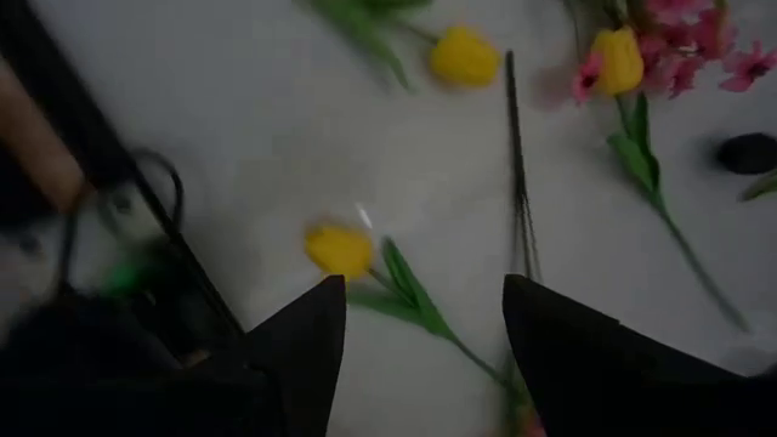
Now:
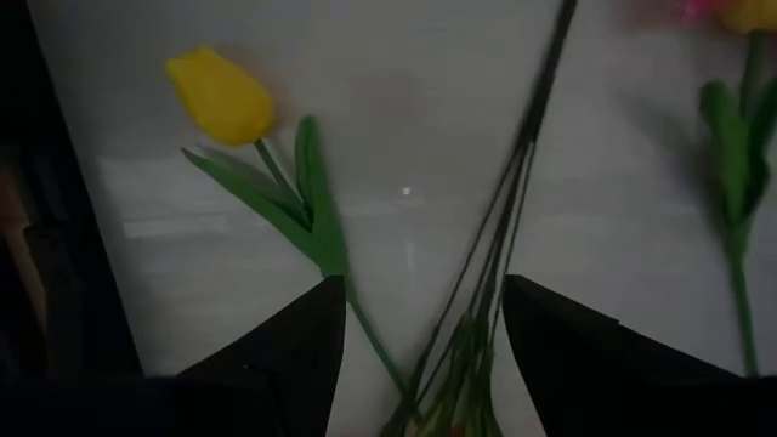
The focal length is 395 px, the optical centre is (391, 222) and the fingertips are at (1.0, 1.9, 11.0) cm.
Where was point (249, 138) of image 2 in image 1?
[364, 270]
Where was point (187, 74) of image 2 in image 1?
[321, 250]
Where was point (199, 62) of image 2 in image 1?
[327, 241]
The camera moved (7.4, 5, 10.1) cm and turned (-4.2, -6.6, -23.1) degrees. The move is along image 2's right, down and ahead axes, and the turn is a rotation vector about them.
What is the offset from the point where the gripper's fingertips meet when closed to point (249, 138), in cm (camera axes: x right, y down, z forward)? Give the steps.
Match in image 1: (364, 270)
Lens distortion: small
Corrected for the turn = (364, 270) rotated by (4.2, 6.6, 23.1) degrees = (398, 236)
Disparity in x = 398 − 249 = 149 px
Pixels from centre = 398 − 391 = 7 px
Depth = (focal length × move right − pixels from centre × move ahead) / disparity = (395 × 7.4 − 7 × 10.1) / 149 = (2923 − 70.7) / 149 = 2852.3 / 149 = 19.1 cm
Right of the camera = (x − centre x) × depth / focal length = (249 − 391) × 19.1 / 395 = -6.9 cm
Down from the camera = (y − centre y) × depth / focal length = (138 − 222) × 19.1 / 395 = -4.1 cm
Offset = (right, down, depth) − fingertips = (-6.9, -4.1, 19.1) − (1.0, 1.9, 11.0) = (-7.9, -6.0, 8.1) cm
Between the fingers? no
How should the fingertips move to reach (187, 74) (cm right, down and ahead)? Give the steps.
Match in image 1: (321, 250)
Lens distortion: small
Corrected for the turn = (321, 250) rotated by (4.2, 6.6, 23.1) degrees = (366, 201)
Disparity in x = 366 − 187 = 179 px
Pixels from centre = 366 − 391 = -25 px
Depth = (focal length × move right − pixels from centre × move ahead) / disparity = (395 × 7.4 − (-25) × 10.1) / 179 = (2923 − (-252.5)) / 179 = 3175.5 / 179 = 17.7 cm
Right of the camera = (x − centre x) × depth / focal length = (187 − 391) × 17.7 / 395 = -9.1 cm
Down from the camera = (y − centre y) × depth / focal length = (74 − 222) × 17.7 / 395 = -6.6 cm
Offset = (right, down, depth) − fingertips = (-9.1, -6.6, 17.7) − (1.0, 1.9, 11.0) = (-10.1, -8.5, 6.7) cm
Between the fingers? no
